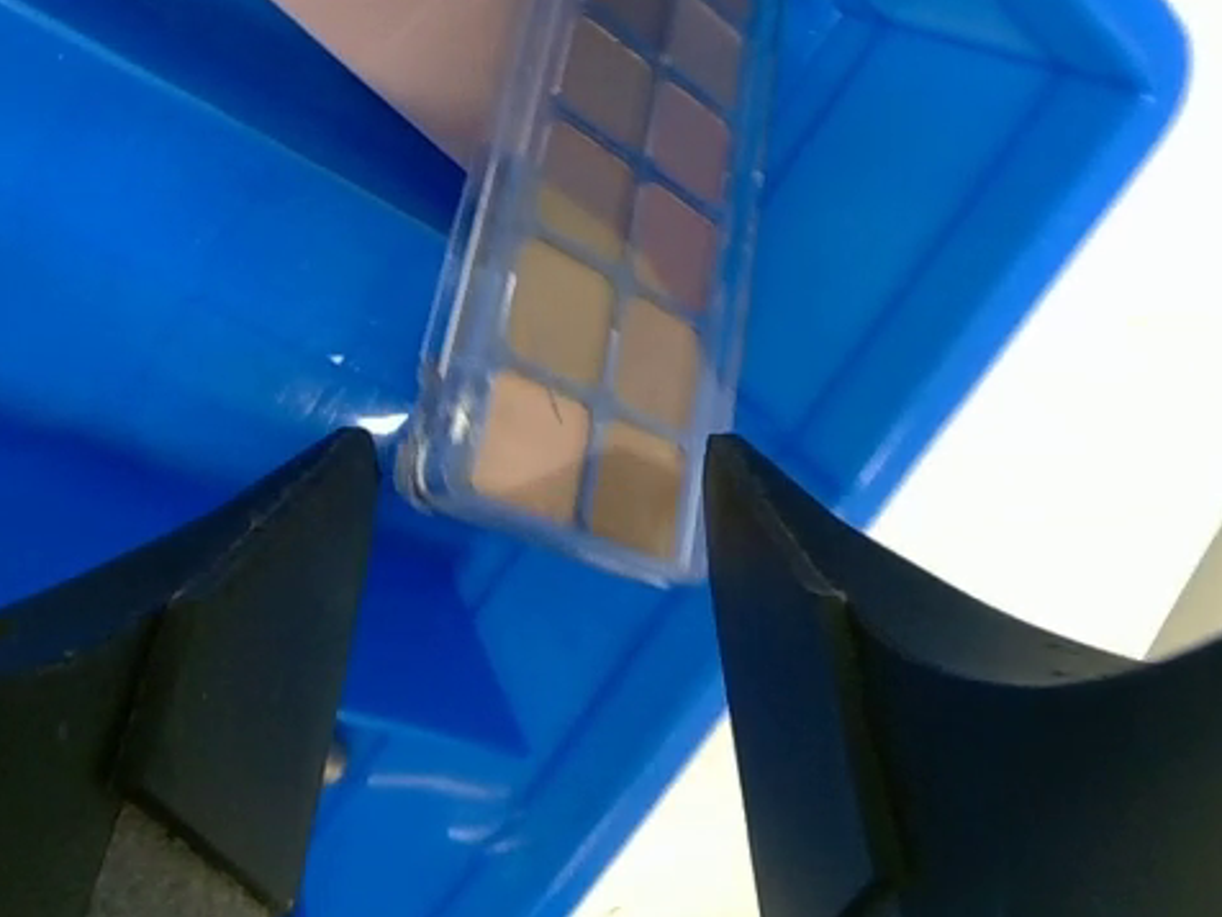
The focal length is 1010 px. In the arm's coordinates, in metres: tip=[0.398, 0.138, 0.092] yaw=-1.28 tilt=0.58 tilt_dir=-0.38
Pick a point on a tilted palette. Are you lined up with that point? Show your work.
Tilted palette: at (617, 206)
Where the gripper would land: (535, 453)
Offset right in the image ≈ 0.019 m
Offset up in the image ≈ 0.032 m
Image right, in the arm's axes = (cos(yaw), sin(yaw)) = (cos(-1.28), sin(-1.28)) = (0.287, -0.958)
Image up, in the arm's axes = (-sin(yaw), cos(yaw)) = (0.958, 0.287)
Move = offset right × image right + offset up × image up = 0.019 × (0.287, -0.958) + 0.032 × (0.958, 0.287) = (0.036, -0.009) m
Goal = tip + move = (0.398, 0.138) + (0.036, -0.009) = (0.434, 0.129) m
Length of the move = √(0.036² + (-0.009)²) = 0.037 m
Lined up (within 0.02 m)? 0.037 ≥ 0.02, so no
